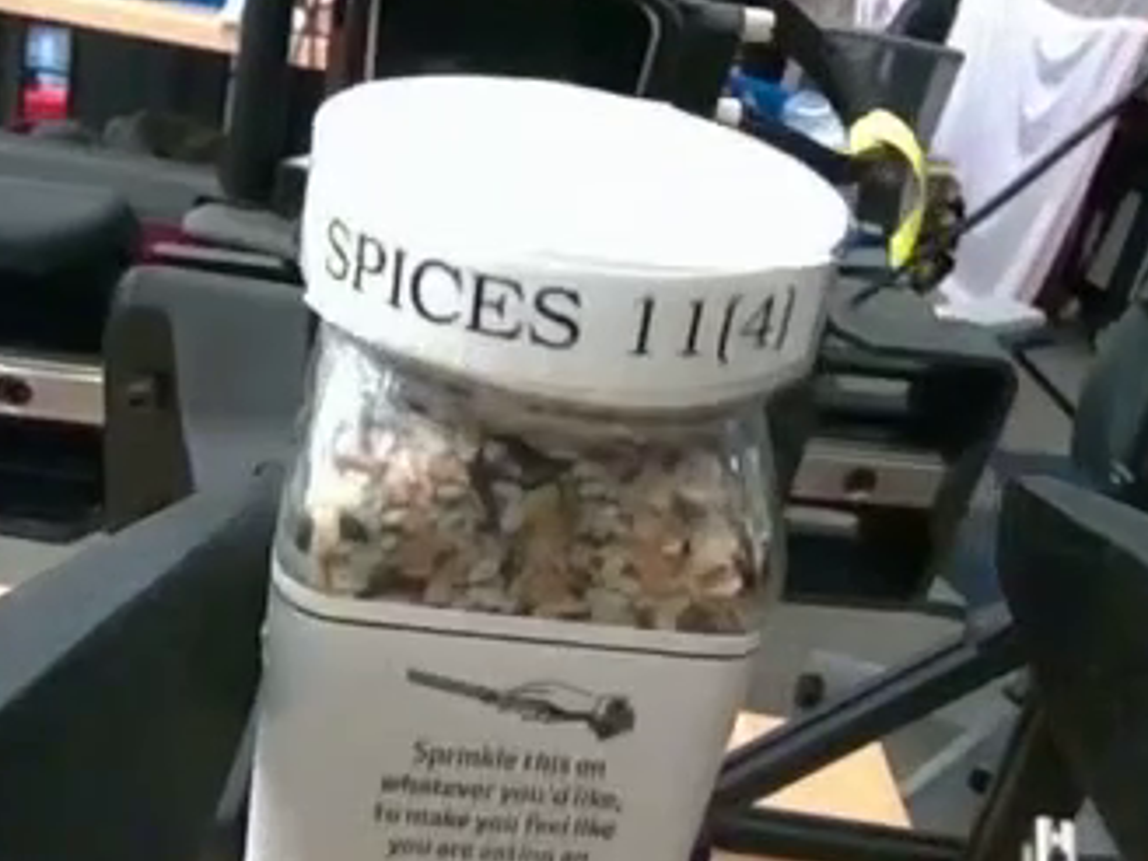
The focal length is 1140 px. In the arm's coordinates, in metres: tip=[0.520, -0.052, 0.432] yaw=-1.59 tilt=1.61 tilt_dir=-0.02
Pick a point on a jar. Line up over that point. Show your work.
Jar: at (530, 547)
Spot straight below the gripper: (635, 544)
Offset right in the picture ≈ -0.012 m
Offset up in the picture ≈ -0.018 m
Picture right, in the arm's axes = (cos(yaw), sin(yaw)) = (cos(-1.59), sin(-1.59)) = (-0.019, -1.000)
Picture up, in the arm's axes = (-sin(yaw), cos(yaw)) = (1.000, -0.019)
Move = offset right · picture right + offset up · picture up = -0.012 · (-0.019, -1.000) + (-0.018) · (1.000, -0.019) = (-0.018, 0.012) m
Target = tip + move = (0.520, -0.052) + (-0.018, 0.012) = (0.502, -0.040) m
Length of the move = √((-0.018)² + 0.012²) = 0.022 m
Lined up already (within 0.02 m)? 0.022 ≥ 0.02, so no
